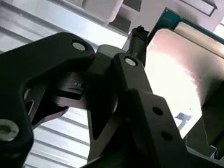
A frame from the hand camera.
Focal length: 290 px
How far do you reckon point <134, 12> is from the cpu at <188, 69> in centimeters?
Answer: 21.8 cm
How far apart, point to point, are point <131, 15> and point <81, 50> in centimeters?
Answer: 29.1 cm
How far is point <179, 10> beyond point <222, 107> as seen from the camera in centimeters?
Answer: 23.8 cm
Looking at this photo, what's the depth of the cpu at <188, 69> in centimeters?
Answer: 14.4 cm
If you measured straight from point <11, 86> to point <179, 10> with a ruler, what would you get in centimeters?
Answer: 33.0 cm
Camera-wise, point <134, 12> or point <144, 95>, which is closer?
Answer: point <144, 95>
